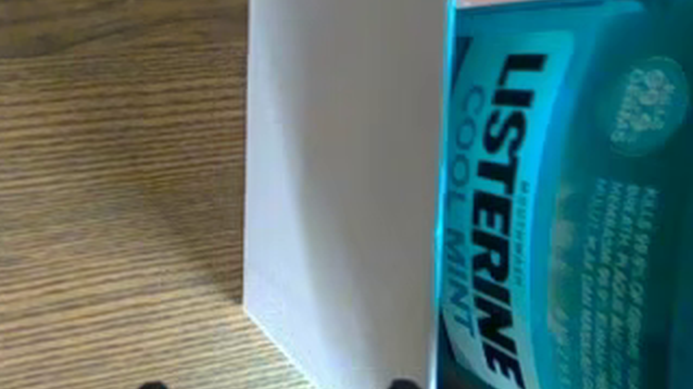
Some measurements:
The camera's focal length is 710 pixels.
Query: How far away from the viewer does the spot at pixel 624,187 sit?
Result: That's 8.2 centimeters.
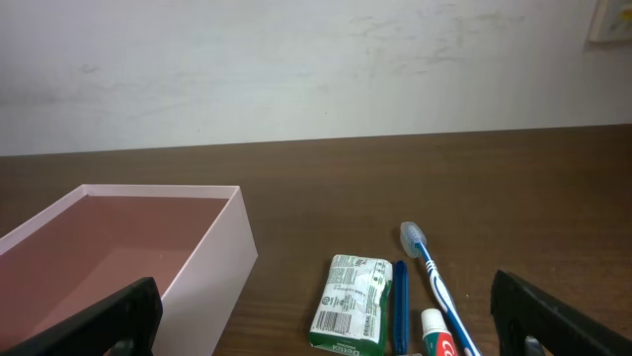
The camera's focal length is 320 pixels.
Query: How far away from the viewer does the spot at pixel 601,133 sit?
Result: That's 52.6 centimeters.
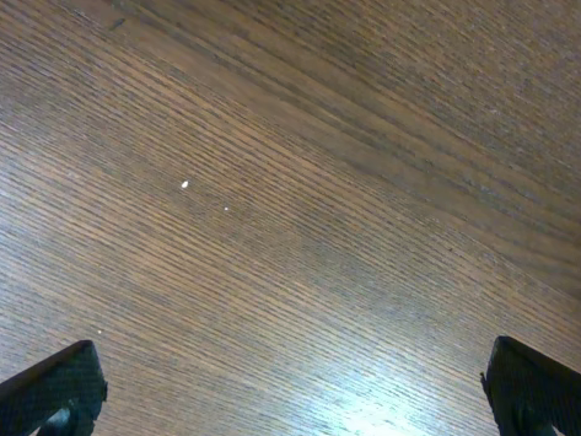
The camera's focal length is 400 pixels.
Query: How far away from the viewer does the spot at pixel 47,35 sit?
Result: That's 13.9 centimeters.
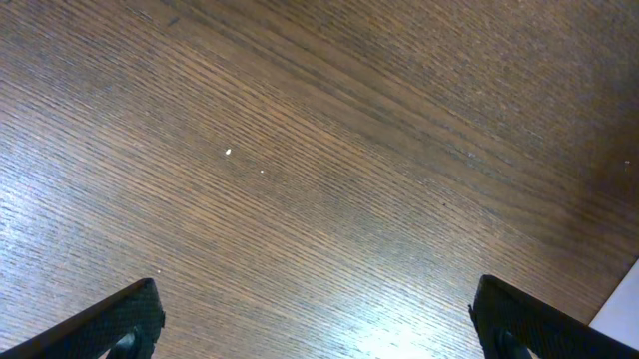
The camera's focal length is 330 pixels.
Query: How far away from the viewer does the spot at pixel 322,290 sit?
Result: That's 17.1 centimeters.
